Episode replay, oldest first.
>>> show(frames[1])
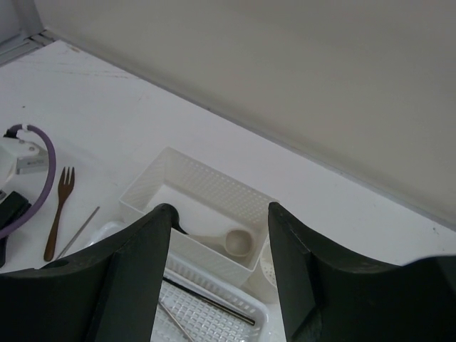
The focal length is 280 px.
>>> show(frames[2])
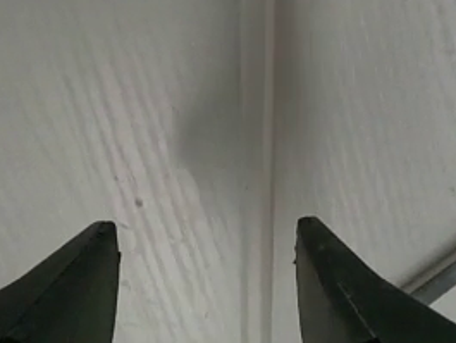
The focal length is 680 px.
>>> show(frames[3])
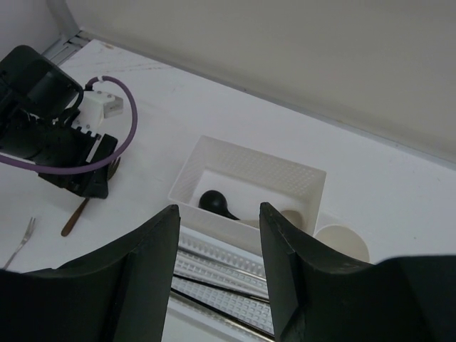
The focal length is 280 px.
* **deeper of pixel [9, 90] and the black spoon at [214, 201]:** The black spoon at [214, 201]
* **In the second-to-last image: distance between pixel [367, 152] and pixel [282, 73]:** 3 cm
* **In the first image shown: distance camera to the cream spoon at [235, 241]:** 45 cm
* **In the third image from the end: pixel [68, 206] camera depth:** 45 cm
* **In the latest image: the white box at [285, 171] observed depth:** 44 cm
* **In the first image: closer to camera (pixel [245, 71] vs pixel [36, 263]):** Pixel [36, 263]
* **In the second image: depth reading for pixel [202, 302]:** 19 cm
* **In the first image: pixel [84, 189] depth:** 48 cm
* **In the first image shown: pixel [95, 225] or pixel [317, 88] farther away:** Pixel [317, 88]
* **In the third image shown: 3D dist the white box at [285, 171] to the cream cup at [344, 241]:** 13 cm
